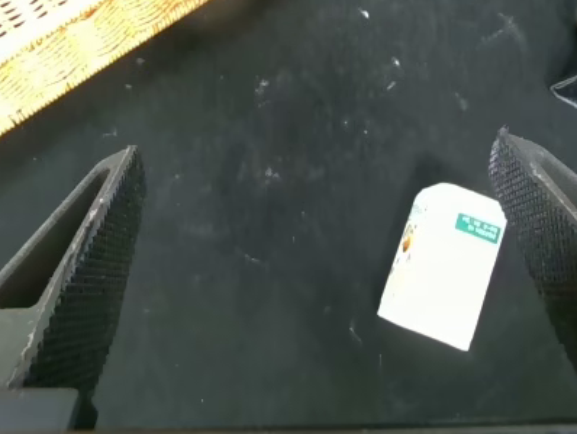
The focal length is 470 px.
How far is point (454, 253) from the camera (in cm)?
24.1
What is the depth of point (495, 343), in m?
0.27
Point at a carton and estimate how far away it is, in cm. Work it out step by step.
Position in the image: (442, 264)
Opposite edges: (422, 332), (469, 189)
Size in pixels = sqrt((469 - 422)^2 + (332 - 189)^2) = 151 px
Physical size: about 7.8 cm
Distance from the camera = focal length * physical size / size in pixels = 470 * 7.8 / 151 = 24.3 cm
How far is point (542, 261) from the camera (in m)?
0.10
